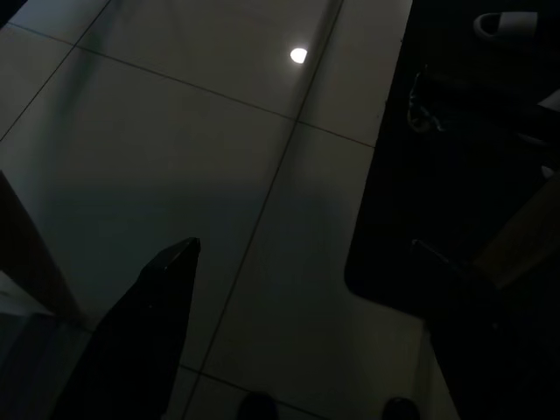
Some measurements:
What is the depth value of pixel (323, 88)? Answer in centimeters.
Estimated at 92.6 centimeters.
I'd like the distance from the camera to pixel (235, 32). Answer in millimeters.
Around 962 millimeters.
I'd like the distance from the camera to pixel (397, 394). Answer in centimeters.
About 66.4 centimeters from the camera.
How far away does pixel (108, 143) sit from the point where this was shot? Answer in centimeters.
I'd estimate 81.6 centimeters.
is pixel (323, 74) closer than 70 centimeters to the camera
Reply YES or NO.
NO
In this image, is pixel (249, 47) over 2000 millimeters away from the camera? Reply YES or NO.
NO
